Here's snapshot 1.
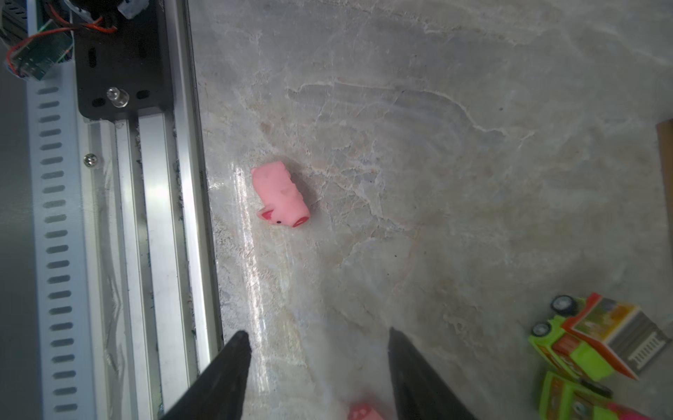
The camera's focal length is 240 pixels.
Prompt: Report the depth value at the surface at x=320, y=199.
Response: Around 179 millimetres.

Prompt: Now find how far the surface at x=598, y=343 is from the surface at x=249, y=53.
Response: Just about 289 millimetres.

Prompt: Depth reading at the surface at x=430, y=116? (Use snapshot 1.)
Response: Close to 180 millimetres.

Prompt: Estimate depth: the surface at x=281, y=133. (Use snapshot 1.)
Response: The camera is 185 millimetres from the surface at x=281, y=133.

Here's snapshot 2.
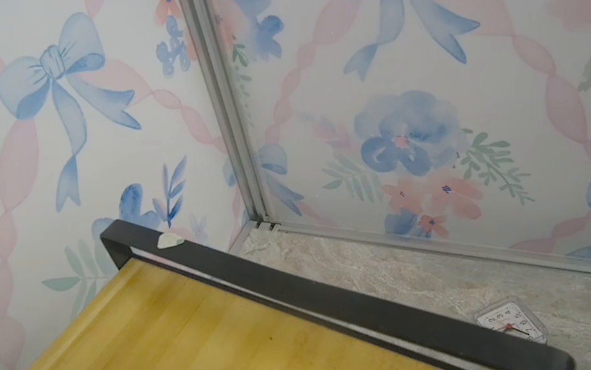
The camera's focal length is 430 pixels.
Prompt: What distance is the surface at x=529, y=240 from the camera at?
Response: 677 millimetres, roughly.

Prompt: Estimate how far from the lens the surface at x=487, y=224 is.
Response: Approximately 688 millimetres.

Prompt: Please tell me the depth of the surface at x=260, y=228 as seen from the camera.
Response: The surface at x=260, y=228 sits about 777 millimetres away.

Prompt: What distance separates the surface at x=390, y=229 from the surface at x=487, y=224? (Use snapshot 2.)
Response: Roughly 150 millimetres.

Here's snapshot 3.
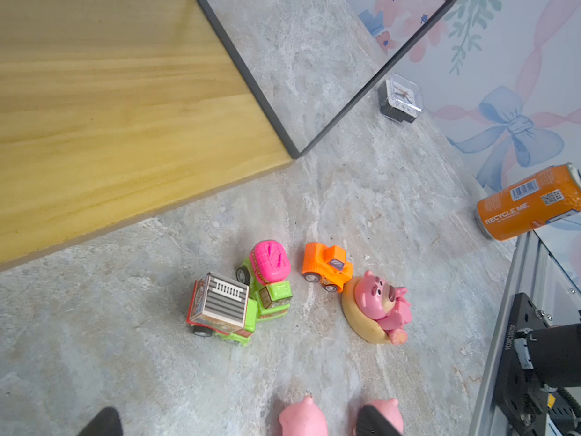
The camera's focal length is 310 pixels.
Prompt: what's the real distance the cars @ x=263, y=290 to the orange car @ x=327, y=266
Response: approx 71 millimetres

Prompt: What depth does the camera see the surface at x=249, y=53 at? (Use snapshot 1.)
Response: Looks like 190 millimetres.

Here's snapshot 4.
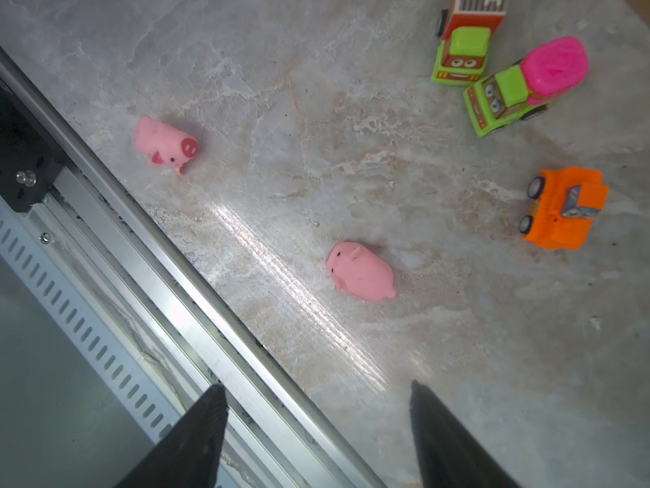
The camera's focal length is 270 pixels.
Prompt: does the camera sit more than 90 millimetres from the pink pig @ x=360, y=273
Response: Yes.

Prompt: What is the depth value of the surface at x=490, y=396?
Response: Maybe 194 millimetres.

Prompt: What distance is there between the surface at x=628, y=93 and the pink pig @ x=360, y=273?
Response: Straight line: 188 millimetres.

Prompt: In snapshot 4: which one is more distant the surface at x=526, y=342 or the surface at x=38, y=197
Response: The surface at x=38, y=197 is the more distant one.

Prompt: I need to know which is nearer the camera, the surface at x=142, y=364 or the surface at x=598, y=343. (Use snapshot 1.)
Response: That's the surface at x=598, y=343.

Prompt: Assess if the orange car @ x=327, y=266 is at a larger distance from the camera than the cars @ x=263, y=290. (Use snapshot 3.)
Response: Yes.

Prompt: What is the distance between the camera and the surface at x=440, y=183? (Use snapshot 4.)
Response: I'd estimate 189 millimetres.

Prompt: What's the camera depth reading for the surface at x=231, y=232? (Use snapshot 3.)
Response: I'd say 253 millimetres.

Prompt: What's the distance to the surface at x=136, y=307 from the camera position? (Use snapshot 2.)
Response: 208 millimetres, roughly.

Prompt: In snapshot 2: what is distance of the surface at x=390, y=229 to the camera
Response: Somewhere near 764 millimetres.

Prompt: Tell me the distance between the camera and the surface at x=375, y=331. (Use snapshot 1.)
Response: 171 millimetres from the camera.

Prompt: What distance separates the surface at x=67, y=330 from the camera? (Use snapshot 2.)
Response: Estimated at 205 millimetres.

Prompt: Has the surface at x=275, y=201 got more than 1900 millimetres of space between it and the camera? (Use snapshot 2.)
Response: No.

